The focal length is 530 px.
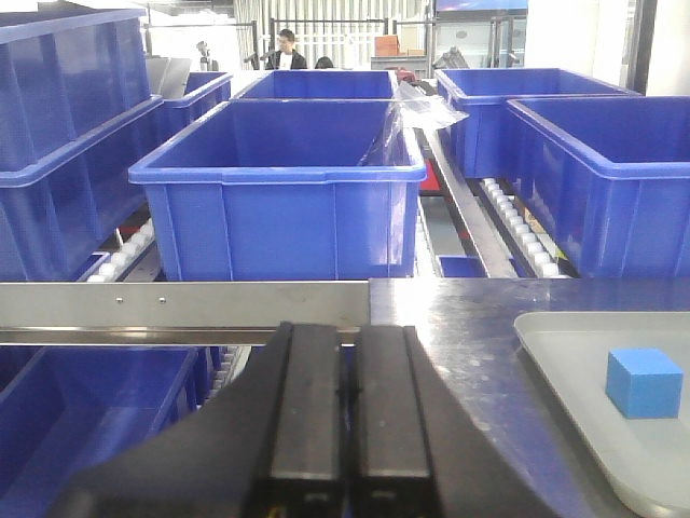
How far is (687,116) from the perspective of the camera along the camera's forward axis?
98.5 cm

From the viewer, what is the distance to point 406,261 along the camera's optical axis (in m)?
0.678

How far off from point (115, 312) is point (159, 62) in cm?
85.4

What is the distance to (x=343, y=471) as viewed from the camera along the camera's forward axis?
0.242 feet

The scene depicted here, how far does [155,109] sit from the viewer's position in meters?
1.042

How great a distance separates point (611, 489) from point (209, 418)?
1.061 feet

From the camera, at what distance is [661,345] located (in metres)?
0.462

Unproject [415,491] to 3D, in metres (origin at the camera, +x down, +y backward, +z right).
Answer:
(0.034, -0.071, 0.011)

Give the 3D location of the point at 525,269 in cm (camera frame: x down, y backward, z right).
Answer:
(4.9, -78.4, 28.4)

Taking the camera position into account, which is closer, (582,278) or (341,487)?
(341,487)

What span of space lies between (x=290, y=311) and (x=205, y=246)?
0.444ft

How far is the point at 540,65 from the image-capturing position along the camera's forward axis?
1.848 metres

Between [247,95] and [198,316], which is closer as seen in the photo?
[198,316]

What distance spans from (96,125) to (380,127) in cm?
49.8

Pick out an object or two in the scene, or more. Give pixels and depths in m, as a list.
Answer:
- blue block [644,382]: 0.362 m
- flat steel rail [184,305]: 0.694 m

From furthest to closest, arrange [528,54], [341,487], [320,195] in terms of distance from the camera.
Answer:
1. [528,54]
2. [320,195]
3. [341,487]

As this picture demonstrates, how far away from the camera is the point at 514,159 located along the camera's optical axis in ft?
3.299

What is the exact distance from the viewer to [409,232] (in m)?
0.660
